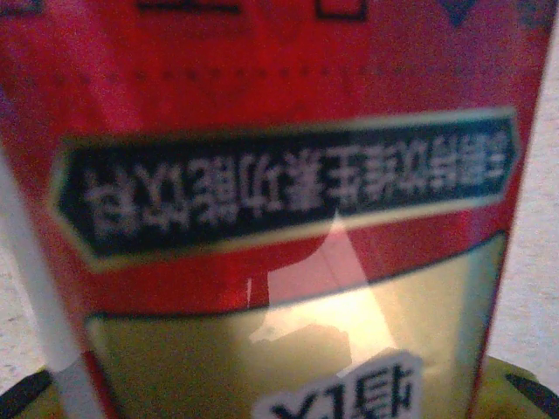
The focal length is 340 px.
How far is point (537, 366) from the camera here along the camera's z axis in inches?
10.06

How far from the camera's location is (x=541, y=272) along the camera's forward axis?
0.243m

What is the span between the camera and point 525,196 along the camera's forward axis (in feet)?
0.737

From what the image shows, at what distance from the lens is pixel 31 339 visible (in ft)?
0.375

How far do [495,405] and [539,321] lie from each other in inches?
10.14

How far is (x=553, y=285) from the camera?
25.2 centimetres

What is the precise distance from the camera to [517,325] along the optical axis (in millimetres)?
238

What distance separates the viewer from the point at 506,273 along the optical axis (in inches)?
8.88

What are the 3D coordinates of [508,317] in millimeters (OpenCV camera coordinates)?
(159, 75, 233)

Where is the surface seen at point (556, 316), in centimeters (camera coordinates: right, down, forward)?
(21.4, 8.3, 26.0)

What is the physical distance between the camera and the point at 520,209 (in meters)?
0.224
